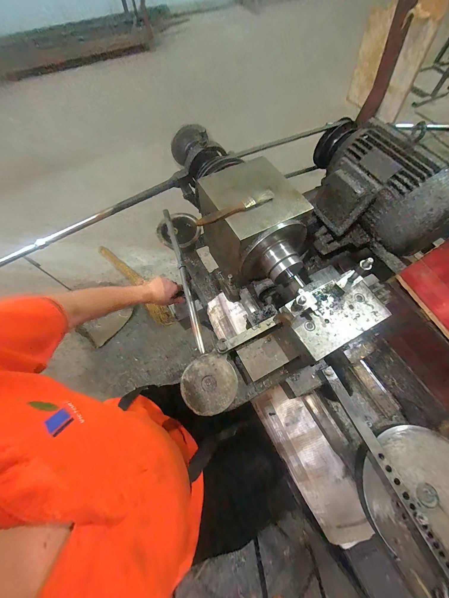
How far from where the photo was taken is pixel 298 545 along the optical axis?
94.0cm

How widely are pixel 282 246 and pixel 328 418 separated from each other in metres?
0.326

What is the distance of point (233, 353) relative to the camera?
458mm

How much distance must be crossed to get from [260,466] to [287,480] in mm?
64

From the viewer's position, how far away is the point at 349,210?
1.771 ft

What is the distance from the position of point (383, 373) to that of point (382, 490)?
0.888 feet

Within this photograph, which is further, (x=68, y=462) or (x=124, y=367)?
(x=124, y=367)

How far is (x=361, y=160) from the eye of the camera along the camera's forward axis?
53.5 cm

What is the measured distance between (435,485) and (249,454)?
35.3cm

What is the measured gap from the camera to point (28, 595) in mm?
132

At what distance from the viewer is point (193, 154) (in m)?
0.547

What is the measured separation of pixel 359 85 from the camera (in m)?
0.732

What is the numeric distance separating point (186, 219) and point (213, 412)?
59.9cm

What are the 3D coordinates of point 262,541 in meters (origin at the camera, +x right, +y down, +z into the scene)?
(0.170, 1.070, 1.013)

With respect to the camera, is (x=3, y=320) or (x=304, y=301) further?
(x=304, y=301)

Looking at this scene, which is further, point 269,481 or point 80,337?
point 80,337

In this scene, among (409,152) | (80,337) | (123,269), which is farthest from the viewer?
(123,269)

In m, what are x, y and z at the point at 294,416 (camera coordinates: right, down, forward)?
(0.157, 0.263, 0.512)

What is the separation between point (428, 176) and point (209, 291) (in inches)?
22.45

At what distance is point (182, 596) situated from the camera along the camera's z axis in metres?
0.827

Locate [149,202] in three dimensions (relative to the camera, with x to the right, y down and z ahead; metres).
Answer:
(-0.520, -0.670, 1.587)

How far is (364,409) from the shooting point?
0.452 metres

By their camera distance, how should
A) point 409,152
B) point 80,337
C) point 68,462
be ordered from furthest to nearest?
point 80,337
point 409,152
point 68,462
